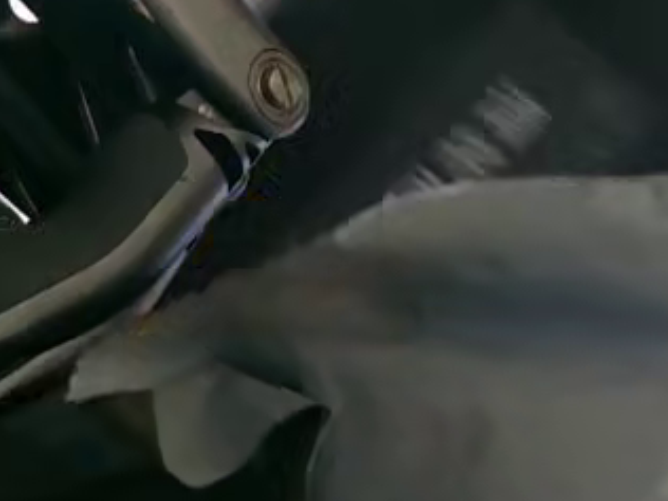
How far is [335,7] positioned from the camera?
251 mm

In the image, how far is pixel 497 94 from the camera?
0.24 meters

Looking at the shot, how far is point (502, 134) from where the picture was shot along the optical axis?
243mm

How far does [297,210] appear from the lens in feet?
0.83

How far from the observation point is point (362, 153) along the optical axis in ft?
0.82

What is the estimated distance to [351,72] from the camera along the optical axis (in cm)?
25.0

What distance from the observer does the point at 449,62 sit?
0.806 ft

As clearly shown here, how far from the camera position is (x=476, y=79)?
0.24m
